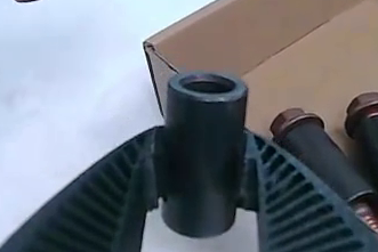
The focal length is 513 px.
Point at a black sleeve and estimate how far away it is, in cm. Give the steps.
Pixel: (205, 150)
Endpoints: (202, 237), (206, 73)
Size in pixels = √((206 − 202)² + (237 − 73)²) = 164 px
Physical size ≈ 4.0 cm
Depth = focal length × physical size ÷ size in pixels = 513 × 4.0 ÷ 164 = 12.5 cm
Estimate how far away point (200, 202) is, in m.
0.122
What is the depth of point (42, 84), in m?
0.245
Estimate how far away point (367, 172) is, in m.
0.189
